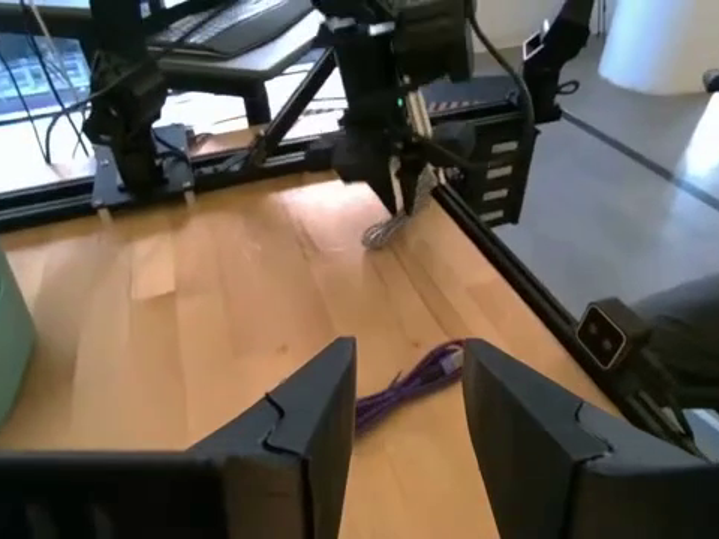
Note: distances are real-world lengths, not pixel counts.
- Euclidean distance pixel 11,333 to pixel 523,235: 178 cm
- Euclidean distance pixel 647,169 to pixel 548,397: 261 cm
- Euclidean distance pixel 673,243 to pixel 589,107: 131 cm
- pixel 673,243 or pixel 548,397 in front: pixel 548,397
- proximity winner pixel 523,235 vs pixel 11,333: pixel 11,333
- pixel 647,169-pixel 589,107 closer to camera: pixel 647,169
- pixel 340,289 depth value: 51 cm
